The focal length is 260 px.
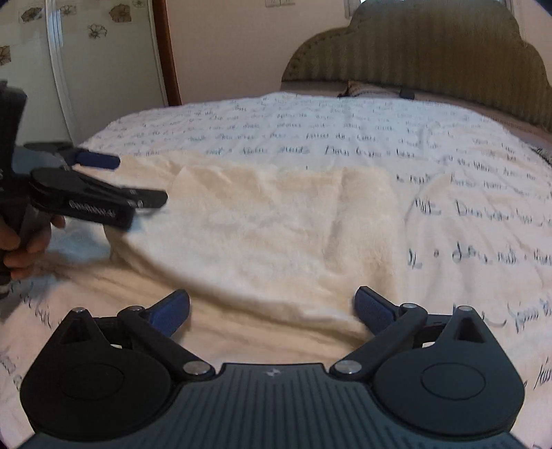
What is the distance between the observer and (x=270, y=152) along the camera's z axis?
0.358 metres

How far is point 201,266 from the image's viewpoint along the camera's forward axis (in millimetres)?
170

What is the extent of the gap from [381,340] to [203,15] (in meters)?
1.780

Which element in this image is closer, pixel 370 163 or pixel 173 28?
pixel 370 163

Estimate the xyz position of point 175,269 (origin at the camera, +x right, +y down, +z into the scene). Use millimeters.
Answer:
(-67, 26, 166)

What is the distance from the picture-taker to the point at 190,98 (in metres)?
1.520

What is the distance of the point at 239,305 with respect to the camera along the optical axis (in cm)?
15.1

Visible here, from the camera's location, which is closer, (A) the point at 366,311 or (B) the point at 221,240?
(A) the point at 366,311

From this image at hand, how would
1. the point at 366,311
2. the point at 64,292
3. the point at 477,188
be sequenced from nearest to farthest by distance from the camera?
the point at 366,311 < the point at 64,292 < the point at 477,188

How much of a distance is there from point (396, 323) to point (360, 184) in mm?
170

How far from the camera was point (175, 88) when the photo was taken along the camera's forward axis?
4.772 ft

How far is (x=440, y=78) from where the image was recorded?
101.9 cm

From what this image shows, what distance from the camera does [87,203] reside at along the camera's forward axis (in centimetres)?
13.6

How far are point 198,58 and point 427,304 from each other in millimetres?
1743

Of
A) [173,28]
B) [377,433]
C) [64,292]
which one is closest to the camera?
[377,433]

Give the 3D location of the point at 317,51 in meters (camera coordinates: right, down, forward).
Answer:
(0.242, -0.972, 1.140)

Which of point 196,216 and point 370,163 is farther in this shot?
point 370,163

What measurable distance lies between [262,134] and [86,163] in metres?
0.297

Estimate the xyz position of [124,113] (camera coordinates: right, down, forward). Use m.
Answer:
(-0.827, -0.654, 1.155)

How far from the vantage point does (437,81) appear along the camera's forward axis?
1032mm

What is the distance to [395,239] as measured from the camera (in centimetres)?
17.3

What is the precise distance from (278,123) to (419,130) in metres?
0.276

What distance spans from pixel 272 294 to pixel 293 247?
0.156 feet
